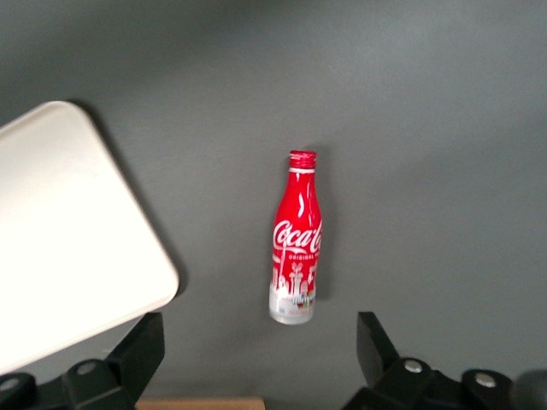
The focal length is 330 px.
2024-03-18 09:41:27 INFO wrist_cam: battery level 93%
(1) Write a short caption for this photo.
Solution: Red Coca-Cola bottle on a grey surface
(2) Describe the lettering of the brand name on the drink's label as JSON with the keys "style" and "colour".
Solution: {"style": "flowing script", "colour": "white"}
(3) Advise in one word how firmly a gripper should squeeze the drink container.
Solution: Gently
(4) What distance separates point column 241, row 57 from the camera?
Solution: roughly 34.4 cm
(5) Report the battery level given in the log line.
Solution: The battery level is 93%.
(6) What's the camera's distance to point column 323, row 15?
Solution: roughly 33.1 cm
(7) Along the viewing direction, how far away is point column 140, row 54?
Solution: roughly 34.8 cm
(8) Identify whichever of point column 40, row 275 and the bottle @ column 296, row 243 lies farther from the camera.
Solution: point column 40, row 275
